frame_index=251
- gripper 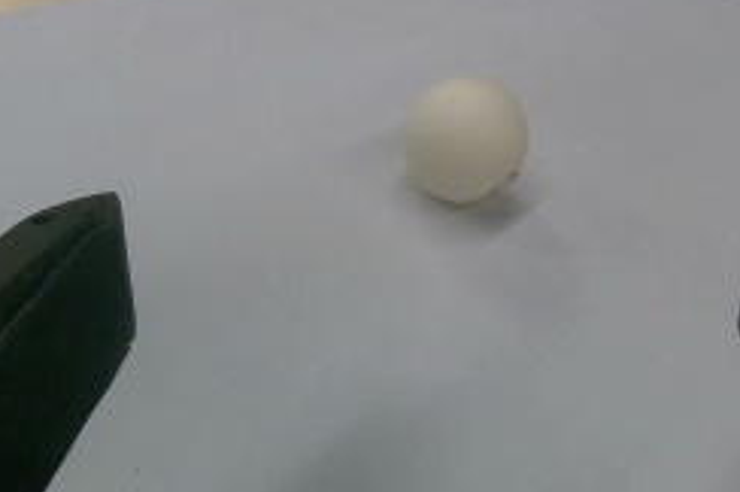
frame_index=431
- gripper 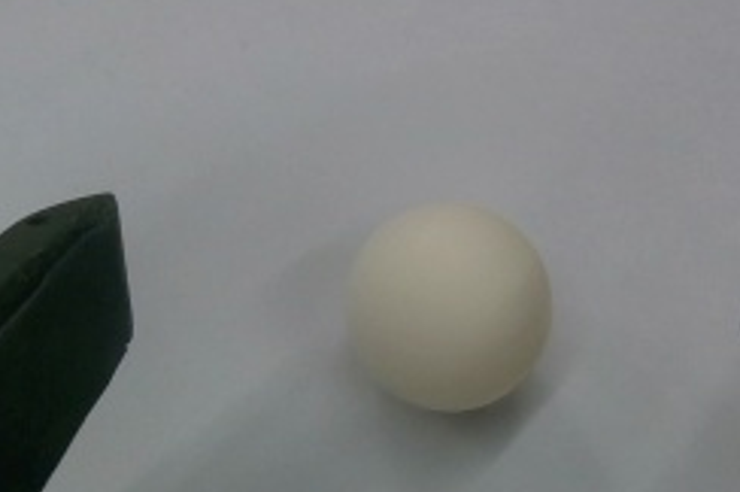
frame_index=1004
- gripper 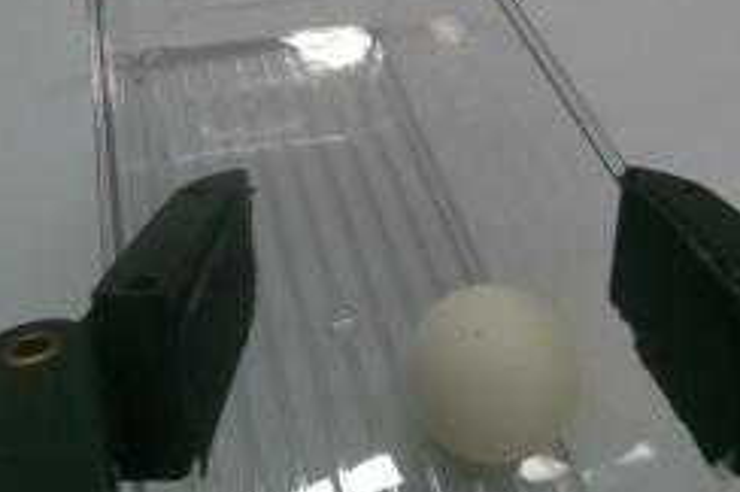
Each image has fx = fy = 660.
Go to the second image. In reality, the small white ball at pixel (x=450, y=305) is 3.6 centimetres wide.
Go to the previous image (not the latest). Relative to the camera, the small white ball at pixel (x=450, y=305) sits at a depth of 11.1 centimetres.
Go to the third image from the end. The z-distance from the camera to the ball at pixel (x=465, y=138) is 19.3 centimetres.
